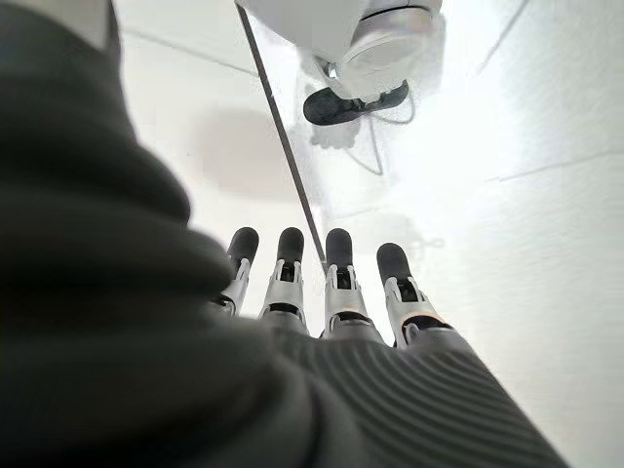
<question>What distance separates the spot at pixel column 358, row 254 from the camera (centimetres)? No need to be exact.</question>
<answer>It's about 67cm away.</answer>
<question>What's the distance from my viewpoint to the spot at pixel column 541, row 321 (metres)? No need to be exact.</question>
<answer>Its depth is about 0.58m.</answer>
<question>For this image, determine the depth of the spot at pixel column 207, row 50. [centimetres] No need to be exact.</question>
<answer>38cm.</answer>
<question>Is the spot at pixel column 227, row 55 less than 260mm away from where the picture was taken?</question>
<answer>No</answer>
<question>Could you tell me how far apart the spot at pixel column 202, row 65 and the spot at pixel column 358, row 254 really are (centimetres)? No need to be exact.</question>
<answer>49cm</answer>
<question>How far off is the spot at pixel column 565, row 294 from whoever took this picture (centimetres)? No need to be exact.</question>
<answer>Somewhere near 54cm.</answer>
